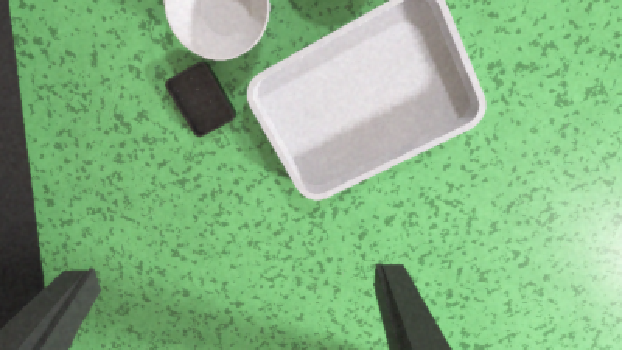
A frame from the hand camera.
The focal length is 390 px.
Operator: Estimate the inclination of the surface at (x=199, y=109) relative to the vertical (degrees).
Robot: 90°.
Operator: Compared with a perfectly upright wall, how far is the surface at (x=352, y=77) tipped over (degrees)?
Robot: 90°.
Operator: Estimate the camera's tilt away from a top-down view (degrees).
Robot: 19°.
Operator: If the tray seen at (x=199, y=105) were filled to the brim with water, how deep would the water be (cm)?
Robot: 1 centimeter.
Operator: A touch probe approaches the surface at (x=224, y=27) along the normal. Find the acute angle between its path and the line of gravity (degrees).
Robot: 2°.
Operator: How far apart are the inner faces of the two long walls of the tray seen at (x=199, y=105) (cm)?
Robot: 5 centimeters.
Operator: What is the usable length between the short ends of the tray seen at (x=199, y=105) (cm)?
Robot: 7 centimeters.
